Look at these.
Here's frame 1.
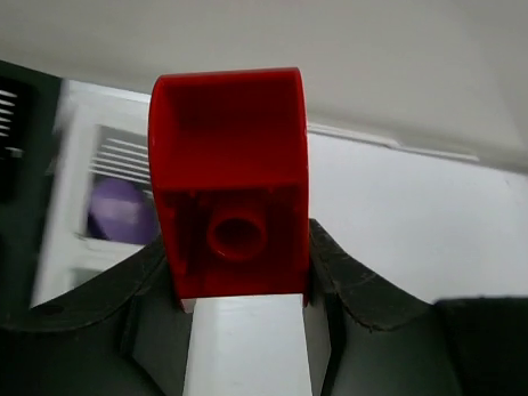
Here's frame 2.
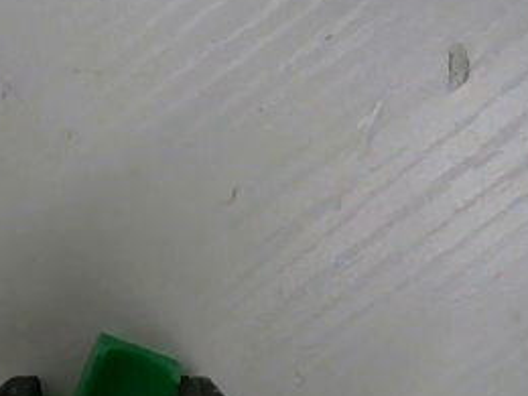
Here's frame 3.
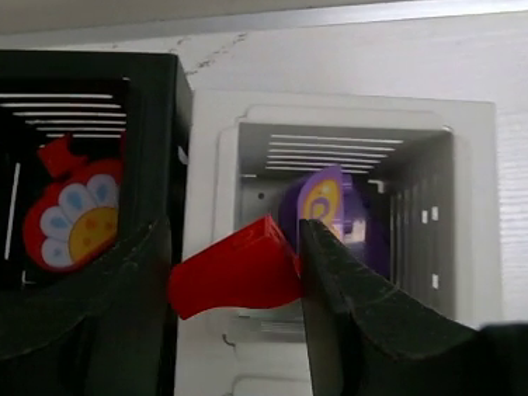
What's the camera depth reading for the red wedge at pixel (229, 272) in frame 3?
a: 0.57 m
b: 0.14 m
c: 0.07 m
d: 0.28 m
b
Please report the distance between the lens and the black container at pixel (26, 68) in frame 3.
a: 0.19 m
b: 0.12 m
a
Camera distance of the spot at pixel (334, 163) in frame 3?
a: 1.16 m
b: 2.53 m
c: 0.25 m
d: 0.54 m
c
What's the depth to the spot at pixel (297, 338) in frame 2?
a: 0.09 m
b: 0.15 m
b
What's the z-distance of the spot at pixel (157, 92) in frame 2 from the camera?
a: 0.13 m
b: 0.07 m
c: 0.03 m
a
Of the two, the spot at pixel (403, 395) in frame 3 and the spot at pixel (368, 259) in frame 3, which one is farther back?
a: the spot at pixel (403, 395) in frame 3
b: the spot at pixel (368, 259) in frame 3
b
